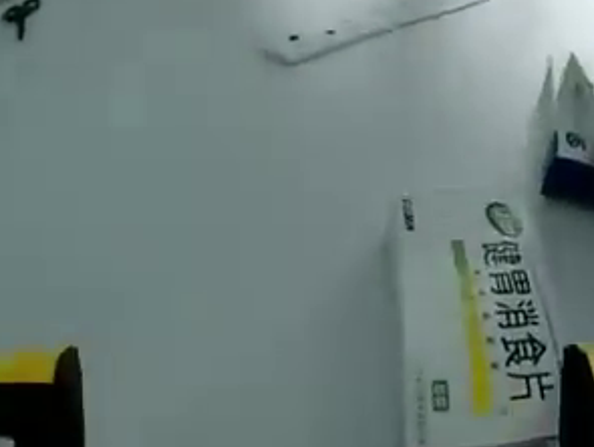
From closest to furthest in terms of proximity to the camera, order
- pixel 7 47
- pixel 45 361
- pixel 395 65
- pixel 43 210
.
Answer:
pixel 45 361 < pixel 43 210 < pixel 395 65 < pixel 7 47

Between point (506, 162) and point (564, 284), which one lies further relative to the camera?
point (506, 162)

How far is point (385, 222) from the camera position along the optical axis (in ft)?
0.698

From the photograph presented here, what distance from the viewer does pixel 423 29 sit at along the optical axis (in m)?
0.361

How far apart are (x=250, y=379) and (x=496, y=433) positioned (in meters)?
0.095

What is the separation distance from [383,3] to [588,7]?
304mm

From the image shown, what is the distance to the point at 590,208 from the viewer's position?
203mm

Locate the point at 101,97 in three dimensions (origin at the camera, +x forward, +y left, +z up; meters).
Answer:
(0.312, 0.162, 0.096)

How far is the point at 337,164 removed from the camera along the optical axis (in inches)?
9.57

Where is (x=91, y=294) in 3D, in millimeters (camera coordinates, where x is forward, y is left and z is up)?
(193, 101, -38)

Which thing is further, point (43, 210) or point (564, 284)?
point (43, 210)

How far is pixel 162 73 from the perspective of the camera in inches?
12.91

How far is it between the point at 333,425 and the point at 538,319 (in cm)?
8.6

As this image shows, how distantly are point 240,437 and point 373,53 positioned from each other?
0.299 meters

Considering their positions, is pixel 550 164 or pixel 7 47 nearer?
pixel 550 164

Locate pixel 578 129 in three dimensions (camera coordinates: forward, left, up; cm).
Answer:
(20.3, -16.2, 4.9)

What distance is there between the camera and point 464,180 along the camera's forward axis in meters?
0.228

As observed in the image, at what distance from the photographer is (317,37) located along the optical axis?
354mm

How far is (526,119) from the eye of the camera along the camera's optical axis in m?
0.261

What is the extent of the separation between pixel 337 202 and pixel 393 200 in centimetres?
3.0

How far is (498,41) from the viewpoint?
34.1 cm

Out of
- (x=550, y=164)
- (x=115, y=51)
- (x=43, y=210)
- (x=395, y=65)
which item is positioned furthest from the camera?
(x=115, y=51)

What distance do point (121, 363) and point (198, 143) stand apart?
0.147 meters
